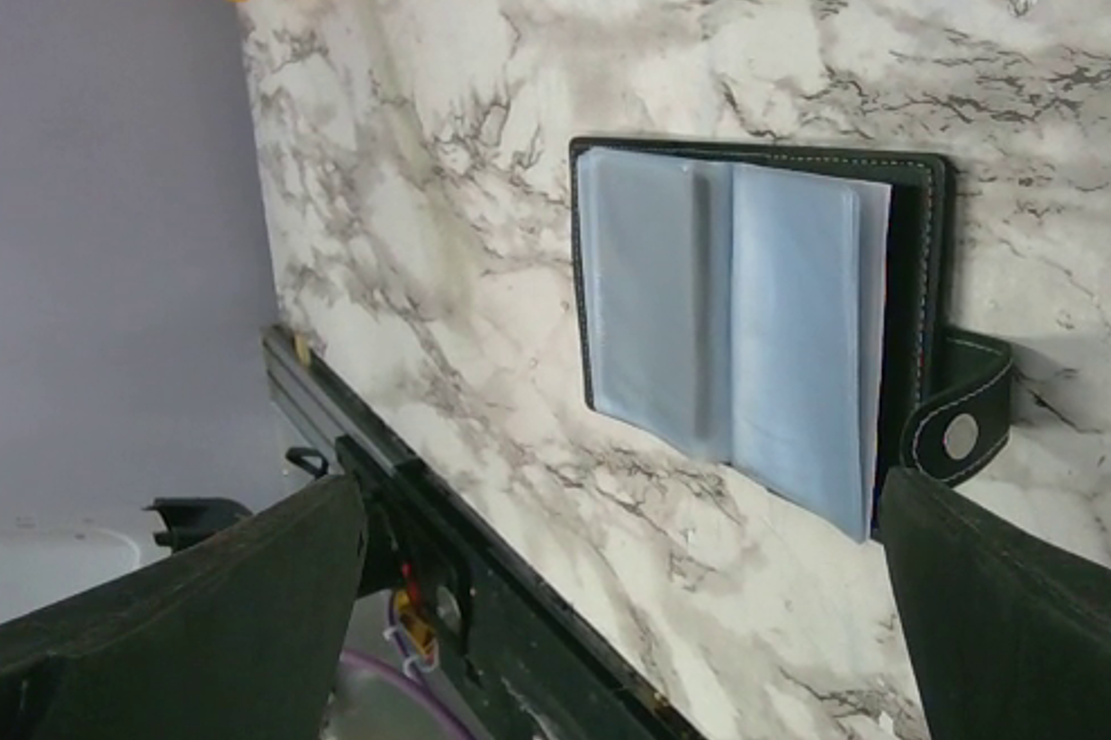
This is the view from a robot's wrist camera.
Input: I'd like to know the width of the card holder located at (727,259). I need it in cm. Don't use digits.
Output: Ten centimetres.
Input: Estimate the distance that separates the strap located at (952,435) and the card holder located at (727,259). I need it in cm. Don't use digits.
Output: Ten centimetres.
Input: Of the card holder located at (727,259) and the strap located at (952,435), which is a longer way from the camera?
Output: The card holder.
